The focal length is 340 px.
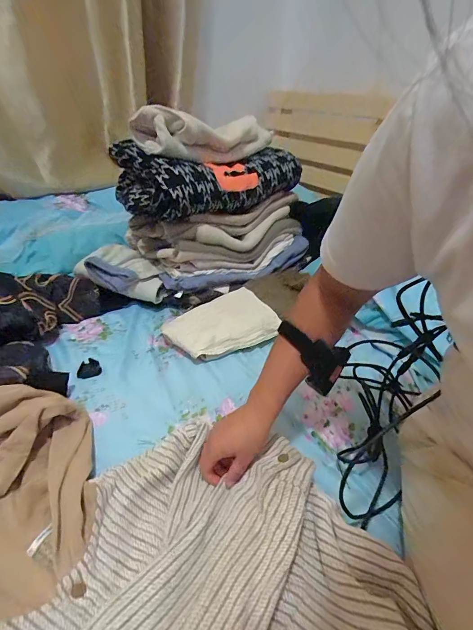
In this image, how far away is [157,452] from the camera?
18.92 inches

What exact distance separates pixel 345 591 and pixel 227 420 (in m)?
0.215

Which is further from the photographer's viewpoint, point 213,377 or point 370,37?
point 370,37

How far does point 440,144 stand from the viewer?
0.210 meters

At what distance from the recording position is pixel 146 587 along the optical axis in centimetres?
33.0

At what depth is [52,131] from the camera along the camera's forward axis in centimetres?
96.2

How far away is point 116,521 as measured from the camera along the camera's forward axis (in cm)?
41.0

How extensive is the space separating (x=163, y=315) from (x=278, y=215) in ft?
1.251

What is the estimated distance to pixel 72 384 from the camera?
593 millimetres

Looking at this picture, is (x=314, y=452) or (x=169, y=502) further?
(x=314, y=452)

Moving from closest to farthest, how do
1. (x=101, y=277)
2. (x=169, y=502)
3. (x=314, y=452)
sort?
(x=169, y=502), (x=314, y=452), (x=101, y=277)

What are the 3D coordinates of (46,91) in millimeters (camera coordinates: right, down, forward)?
(-428, -504, 769)

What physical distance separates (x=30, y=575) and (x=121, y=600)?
0.124 metres

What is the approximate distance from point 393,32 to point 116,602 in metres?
1.719

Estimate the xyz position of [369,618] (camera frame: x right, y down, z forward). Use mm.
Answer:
(128, 292, 329)

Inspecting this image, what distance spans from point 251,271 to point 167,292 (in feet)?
0.680

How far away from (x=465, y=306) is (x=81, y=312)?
0.701m

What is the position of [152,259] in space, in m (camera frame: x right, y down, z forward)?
(-0.190, -0.126, 0.769)

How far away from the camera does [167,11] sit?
2.894 ft

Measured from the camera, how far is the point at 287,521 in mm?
375

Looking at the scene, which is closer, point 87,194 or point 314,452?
point 314,452

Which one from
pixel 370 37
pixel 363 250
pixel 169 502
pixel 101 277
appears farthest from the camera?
pixel 370 37

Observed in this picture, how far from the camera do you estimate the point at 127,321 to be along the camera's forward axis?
2.421 ft
